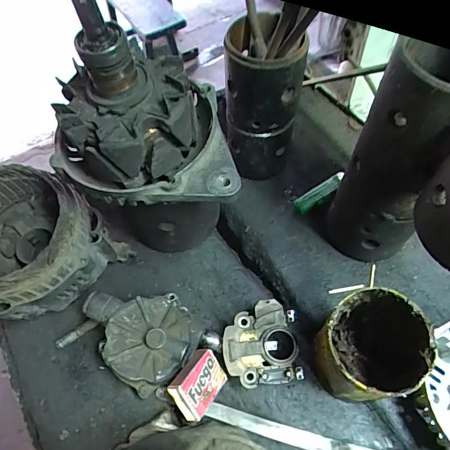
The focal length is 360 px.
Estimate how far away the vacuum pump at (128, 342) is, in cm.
36.4
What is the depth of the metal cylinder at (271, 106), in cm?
40.3
